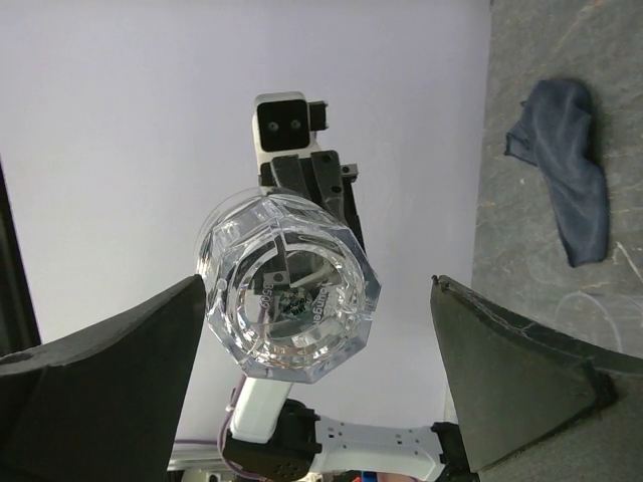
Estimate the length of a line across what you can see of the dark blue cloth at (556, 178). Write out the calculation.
Actual size ~ 23.3 cm
Edges: (540, 82), (572, 266)
Size in pixels = sqrt((572 - 540)**2 + (266 - 82)**2) = 187 px
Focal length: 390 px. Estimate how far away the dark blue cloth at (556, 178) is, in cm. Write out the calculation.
Distance from the camera = focal length * actual size / size in pixels = 390 * 23.3 / 187 = 48.6 cm
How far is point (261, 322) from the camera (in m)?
0.151
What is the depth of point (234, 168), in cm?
77.7
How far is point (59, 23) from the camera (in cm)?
68.9
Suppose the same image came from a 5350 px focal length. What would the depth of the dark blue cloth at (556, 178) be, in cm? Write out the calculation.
Distance from the camera = focal length * actual size / size in pixels = 5350 * 23.3 / 187 = 666.6 cm
